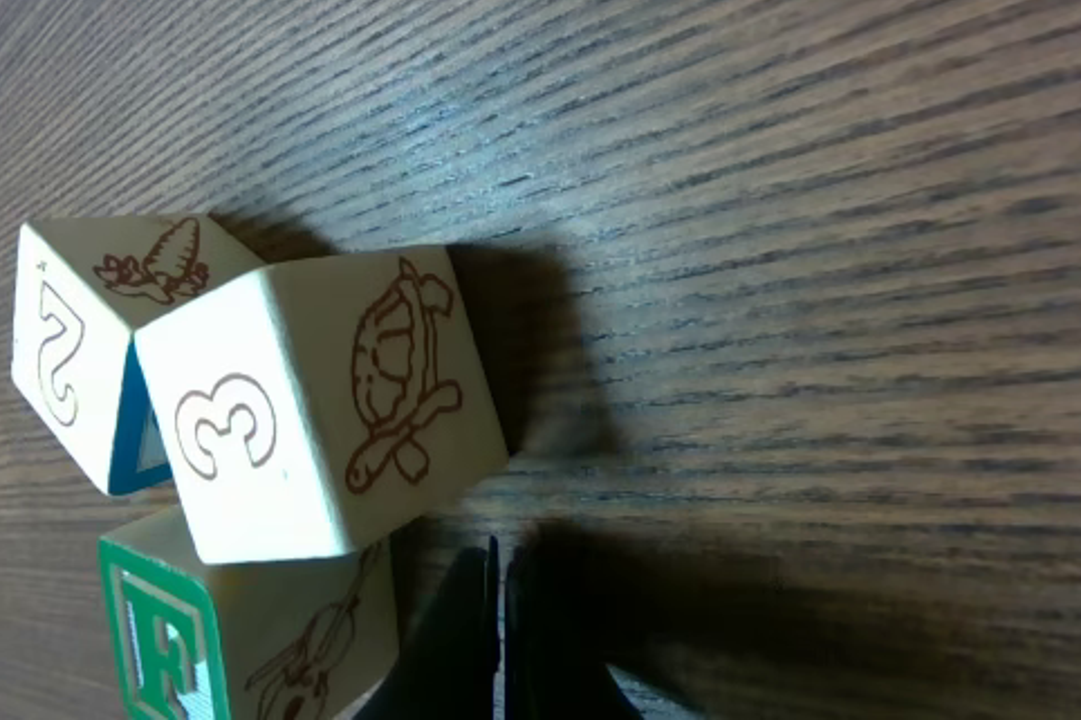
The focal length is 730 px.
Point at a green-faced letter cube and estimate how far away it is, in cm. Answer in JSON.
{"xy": [218, 635], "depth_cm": 8.8}
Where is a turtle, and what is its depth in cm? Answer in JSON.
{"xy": [395, 368], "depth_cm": 8.1}
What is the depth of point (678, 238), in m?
0.08
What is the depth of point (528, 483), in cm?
9.4
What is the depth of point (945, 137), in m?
0.06
